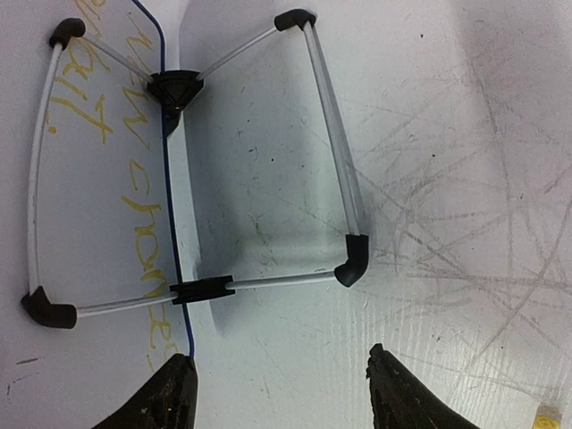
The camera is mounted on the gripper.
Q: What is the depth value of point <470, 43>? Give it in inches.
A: 4 in.
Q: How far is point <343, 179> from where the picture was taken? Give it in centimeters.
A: The depth is 15 cm.
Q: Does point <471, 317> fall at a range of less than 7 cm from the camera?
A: No.
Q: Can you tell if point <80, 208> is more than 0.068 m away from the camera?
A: Yes.
